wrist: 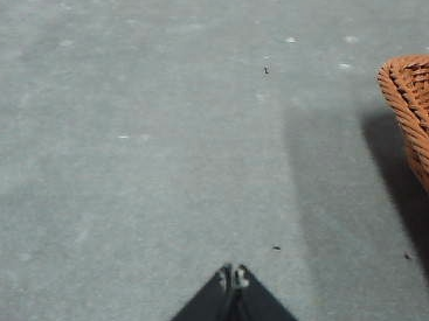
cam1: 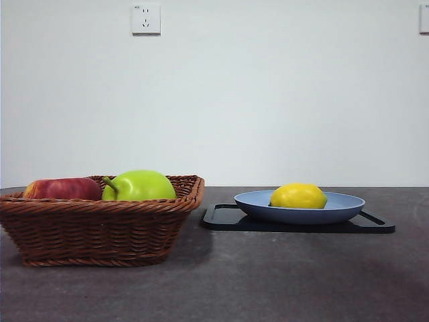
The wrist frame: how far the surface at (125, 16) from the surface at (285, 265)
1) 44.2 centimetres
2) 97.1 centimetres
1
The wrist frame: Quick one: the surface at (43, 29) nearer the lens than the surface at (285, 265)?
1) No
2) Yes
1
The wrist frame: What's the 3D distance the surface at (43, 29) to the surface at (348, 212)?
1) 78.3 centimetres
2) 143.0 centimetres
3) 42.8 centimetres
3
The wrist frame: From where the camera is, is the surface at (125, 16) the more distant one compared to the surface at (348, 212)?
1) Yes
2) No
1
